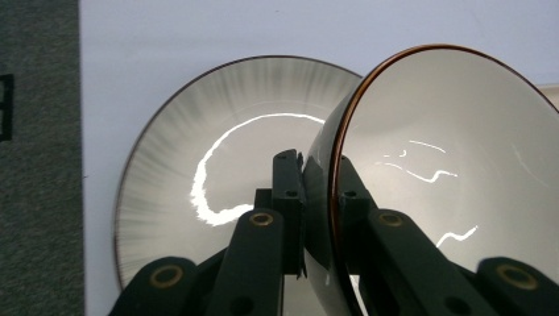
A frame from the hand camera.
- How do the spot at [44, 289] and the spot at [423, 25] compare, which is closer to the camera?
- The spot at [423, 25]
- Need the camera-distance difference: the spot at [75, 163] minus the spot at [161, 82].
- 54.7cm
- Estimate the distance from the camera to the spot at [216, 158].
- 15.9cm
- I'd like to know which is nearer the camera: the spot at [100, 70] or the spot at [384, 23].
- The spot at [100, 70]
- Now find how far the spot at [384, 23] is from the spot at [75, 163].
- 78.4cm
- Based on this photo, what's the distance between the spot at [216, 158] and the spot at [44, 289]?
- 72.4cm
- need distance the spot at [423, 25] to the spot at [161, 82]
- 24.5cm
